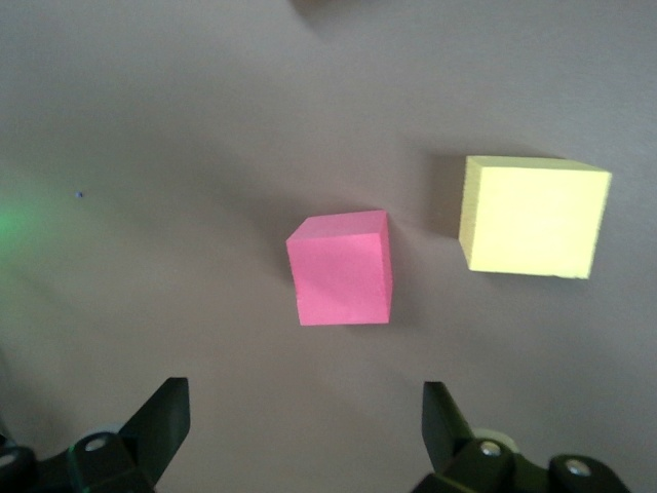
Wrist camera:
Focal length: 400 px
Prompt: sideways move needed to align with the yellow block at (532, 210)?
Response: 11.8 cm right.

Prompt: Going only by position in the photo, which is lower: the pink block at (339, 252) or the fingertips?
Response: The fingertips.

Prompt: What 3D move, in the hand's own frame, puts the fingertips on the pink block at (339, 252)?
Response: 1.5 cm right, 5.5 cm up, 8.2 cm forward.

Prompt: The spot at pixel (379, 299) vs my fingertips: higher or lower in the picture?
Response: Higher.

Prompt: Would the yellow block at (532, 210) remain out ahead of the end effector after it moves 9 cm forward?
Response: No.

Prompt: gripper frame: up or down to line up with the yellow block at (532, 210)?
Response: Up.

